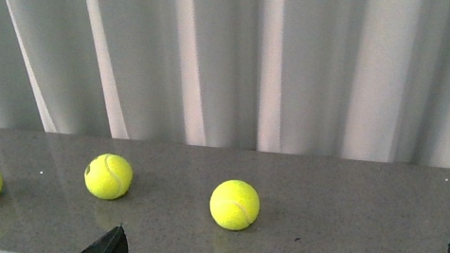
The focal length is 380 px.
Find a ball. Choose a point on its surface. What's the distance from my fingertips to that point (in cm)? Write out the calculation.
Where the fingertips would meet: at (279, 239), depth ≈ 10.0 cm
Ball: at (235, 200), depth ≈ 49.4 cm
Ahead = object depth − fingertip depth = 49.4 − 10.0 = 39.4 cm
Right of the fingertips ≈ -2.6 cm
Down from the fingertips ≈ 3.7 cm
Straight-line distance = √(ahead² + right² + down²) = √(39.4² + (-2.6)² + 3.7²) = 39.7 cm
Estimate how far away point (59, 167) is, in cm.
64.9
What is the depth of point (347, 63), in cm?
62.5
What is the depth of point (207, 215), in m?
0.547
